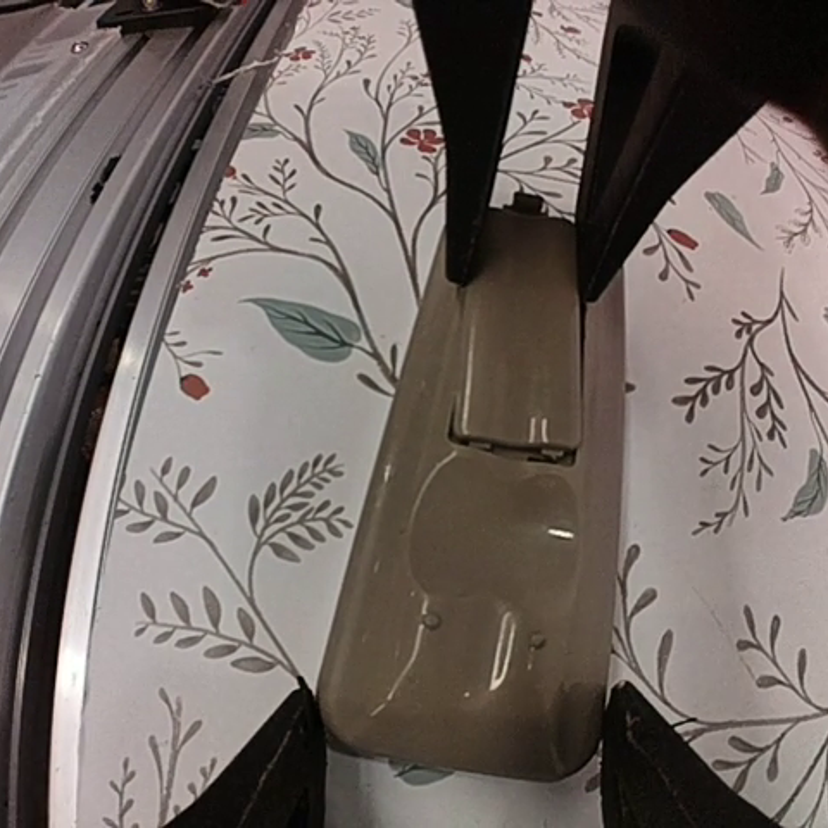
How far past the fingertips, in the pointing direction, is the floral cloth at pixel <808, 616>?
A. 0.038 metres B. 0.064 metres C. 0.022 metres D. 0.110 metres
C.

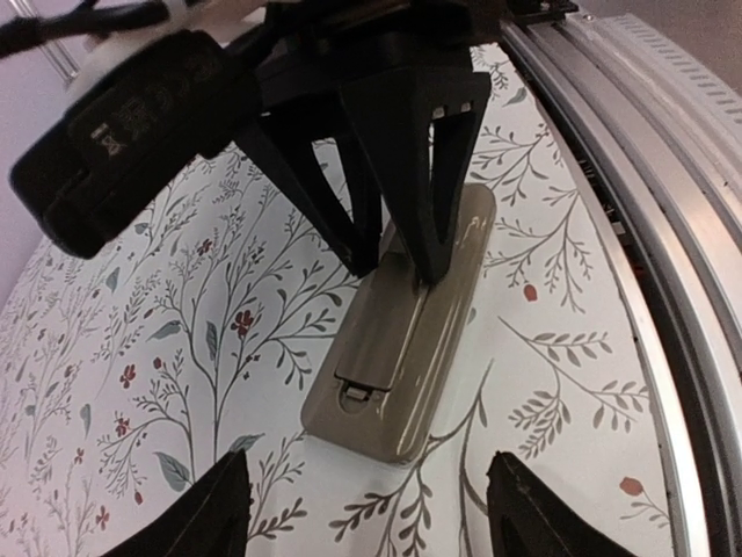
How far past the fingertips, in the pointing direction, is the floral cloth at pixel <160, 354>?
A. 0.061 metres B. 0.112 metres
B.

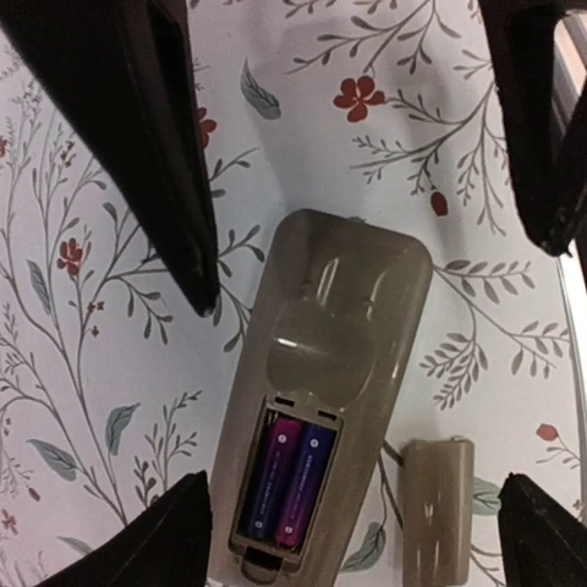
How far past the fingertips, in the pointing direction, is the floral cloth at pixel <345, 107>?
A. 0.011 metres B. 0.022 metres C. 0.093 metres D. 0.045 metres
C.

